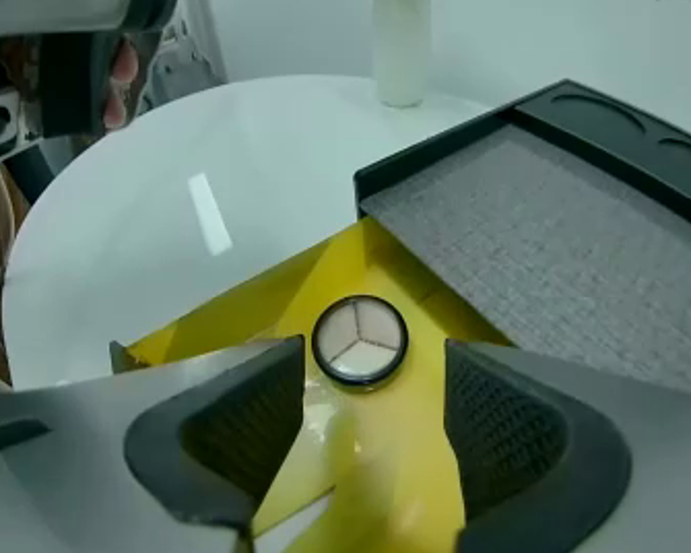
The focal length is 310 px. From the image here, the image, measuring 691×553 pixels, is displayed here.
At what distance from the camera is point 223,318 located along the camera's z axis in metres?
0.164

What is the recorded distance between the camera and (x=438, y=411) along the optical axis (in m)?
0.155

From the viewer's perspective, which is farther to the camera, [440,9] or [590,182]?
[440,9]

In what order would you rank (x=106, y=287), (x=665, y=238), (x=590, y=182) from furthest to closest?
(x=106, y=287)
(x=590, y=182)
(x=665, y=238)

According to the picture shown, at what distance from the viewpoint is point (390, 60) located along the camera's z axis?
0.307 m

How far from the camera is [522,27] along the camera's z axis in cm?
25.9

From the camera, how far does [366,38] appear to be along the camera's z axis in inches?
20.82

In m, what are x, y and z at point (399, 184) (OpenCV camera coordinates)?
(0.030, -0.051, 0.169)

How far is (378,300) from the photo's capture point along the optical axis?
174 mm

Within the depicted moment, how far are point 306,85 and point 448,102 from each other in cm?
22.6

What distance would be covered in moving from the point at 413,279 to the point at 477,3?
15.23 inches

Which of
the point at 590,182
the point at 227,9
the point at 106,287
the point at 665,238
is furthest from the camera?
the point at 227,9

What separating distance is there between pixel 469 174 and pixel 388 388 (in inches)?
5.07

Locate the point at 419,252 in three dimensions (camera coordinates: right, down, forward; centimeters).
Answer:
(3.4, -1.0, 14.2)

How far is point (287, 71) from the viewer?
3.150ft

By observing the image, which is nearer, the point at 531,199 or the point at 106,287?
the point at 531,199

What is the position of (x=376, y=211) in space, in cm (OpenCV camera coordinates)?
(1.6, -3.4, 16.0)

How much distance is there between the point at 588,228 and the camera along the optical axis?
135mm

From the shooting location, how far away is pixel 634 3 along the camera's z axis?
0.146 meters

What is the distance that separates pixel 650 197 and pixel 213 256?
308 mm

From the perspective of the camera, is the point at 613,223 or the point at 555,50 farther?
the point at 555,50

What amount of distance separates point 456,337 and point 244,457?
124 millimetres

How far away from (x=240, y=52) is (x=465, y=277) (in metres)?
1.858
